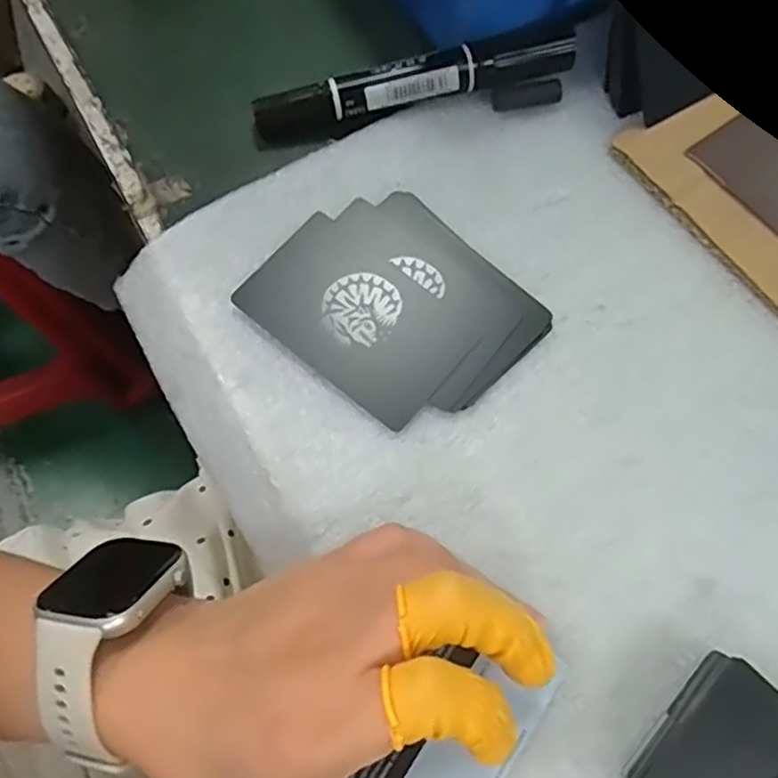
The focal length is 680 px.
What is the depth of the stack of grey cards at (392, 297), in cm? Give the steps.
Opposite edges: (297, 230), (486, 390)
Real span parallel to the image plane ≈ 9.9 cm
Span in pixels = √((486 − 297)² + (390 − 230)²) = 248 px
Distance = focal length × real span / span in pixels = 680 × 9.9 / 248 = 27.1 cm
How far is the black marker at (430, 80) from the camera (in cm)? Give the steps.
Opposite edges: (253, 117), (576, 58)
Real span parallel to the image plane ≈ 14.3 cm
Span in pixels = √((576 − 253)² + (117 − 58)²) = 328 px
Distance = focal length × real span / span in pixels = 680 × 14.3 / 328 = 29.6 cm
